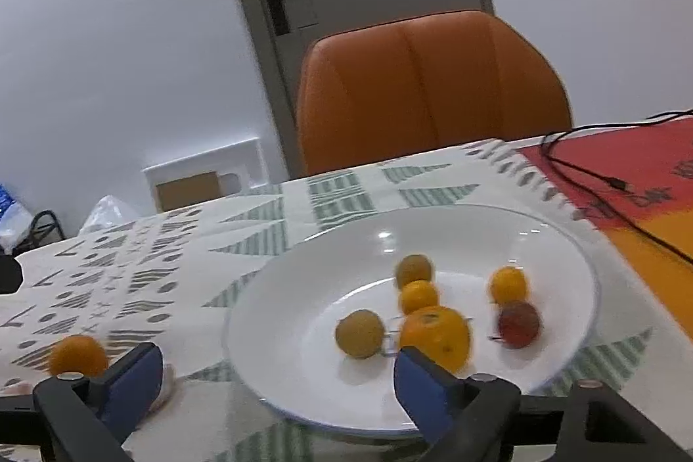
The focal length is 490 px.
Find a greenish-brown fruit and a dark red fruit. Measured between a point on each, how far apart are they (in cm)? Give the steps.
Greenish-brown fruit: pixel (358, 334), depth: about 26.5 cm
Dark red fruit: pixel (519, 324), depth: about 23.0 cm
Gap across the image: about 8.1 cm
Depth gap = 26.5 - 23.0 = 3.5 cm
Total distance = sqrt(gap across the image^2 + depth gap^2) = sqrt(8.1^2 + 3.5^2) = 8.8 cm
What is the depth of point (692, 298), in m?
0.224
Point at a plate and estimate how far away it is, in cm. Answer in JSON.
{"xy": [301, 327], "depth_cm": 30.6}
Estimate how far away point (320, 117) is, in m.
0.760
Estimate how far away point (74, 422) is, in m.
0.072
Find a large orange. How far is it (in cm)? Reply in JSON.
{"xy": [436, 335], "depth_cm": 22.6}
